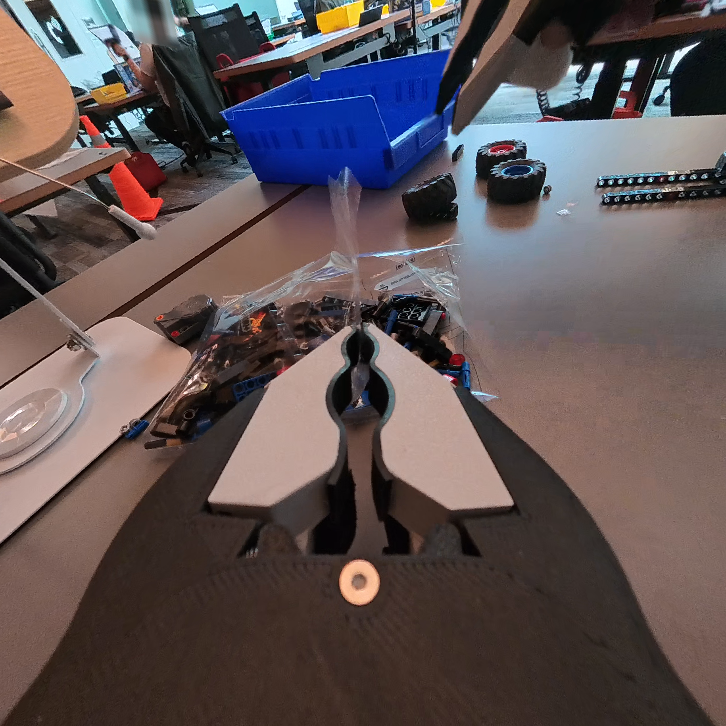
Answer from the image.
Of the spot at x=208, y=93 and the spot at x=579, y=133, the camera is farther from the spot at x=208, y=93.
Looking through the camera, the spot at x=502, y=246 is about 29 cm away.
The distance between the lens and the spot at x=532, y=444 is 17 cm.
